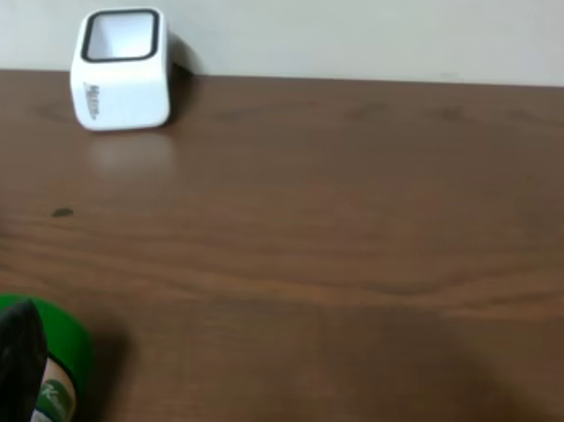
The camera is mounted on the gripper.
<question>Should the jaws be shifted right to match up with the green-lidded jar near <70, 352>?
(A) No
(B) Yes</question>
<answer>A</answer>
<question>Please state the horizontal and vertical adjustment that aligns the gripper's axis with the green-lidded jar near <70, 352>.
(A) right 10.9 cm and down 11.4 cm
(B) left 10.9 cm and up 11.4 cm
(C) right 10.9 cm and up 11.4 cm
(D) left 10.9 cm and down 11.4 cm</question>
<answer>D</answer>
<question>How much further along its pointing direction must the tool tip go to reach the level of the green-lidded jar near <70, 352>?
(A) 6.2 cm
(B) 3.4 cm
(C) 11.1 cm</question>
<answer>C</answer>
